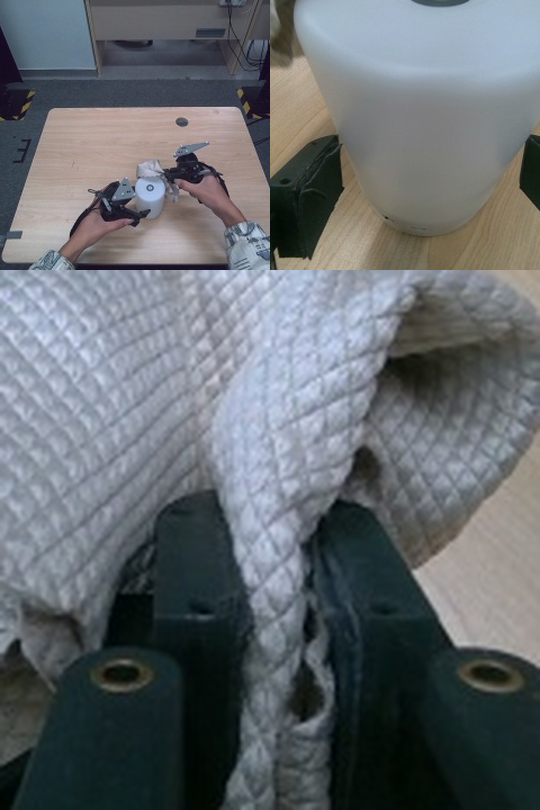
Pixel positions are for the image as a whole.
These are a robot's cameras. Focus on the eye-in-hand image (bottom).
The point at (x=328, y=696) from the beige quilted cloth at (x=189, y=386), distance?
Approximately 4.2 centimeters.

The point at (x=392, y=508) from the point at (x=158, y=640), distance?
Approximately 5.0 centimeters.

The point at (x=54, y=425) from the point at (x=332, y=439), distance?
Approximately 3.2 centimeters.

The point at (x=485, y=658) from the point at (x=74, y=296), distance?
Approximately 6.1 centimeters.

